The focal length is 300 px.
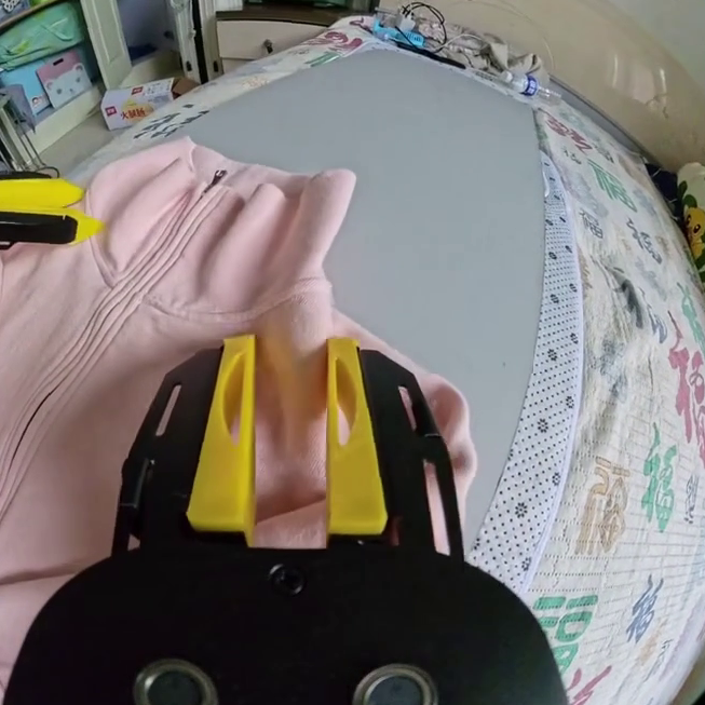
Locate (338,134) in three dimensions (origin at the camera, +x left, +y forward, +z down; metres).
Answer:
(0.007, 0.329, -0.274)

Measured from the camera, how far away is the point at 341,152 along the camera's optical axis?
1.013ft

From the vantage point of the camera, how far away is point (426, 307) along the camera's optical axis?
233 millimetres

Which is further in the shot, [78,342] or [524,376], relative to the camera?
[524,376]

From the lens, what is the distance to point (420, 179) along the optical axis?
0.311m

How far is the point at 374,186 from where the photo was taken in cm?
28.9

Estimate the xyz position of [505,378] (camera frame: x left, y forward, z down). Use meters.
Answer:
(-0.118, 0.221, 0.020)

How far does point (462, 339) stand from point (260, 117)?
1.250 ft

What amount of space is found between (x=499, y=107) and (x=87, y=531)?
94.4 cm

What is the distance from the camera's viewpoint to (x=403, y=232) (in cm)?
26.5

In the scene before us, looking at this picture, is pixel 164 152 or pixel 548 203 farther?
pixel 548 203

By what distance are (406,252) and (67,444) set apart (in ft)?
0.969

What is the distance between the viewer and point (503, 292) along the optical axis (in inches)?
10.20

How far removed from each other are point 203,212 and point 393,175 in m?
0.207

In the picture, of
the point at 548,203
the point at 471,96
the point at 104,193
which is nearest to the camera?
the point at 104,193

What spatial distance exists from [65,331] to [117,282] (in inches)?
2.16

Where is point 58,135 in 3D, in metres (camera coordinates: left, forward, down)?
(1.615, 0.919, -1.281)

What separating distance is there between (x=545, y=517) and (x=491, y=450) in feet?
0.234

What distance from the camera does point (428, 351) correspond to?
0.710 feet

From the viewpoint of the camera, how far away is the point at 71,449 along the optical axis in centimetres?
13.2

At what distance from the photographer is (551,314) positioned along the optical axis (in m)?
0.262

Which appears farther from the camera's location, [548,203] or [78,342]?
[548,203]

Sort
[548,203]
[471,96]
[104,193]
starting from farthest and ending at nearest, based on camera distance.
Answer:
[471,96] > [548,203] > [104,193]
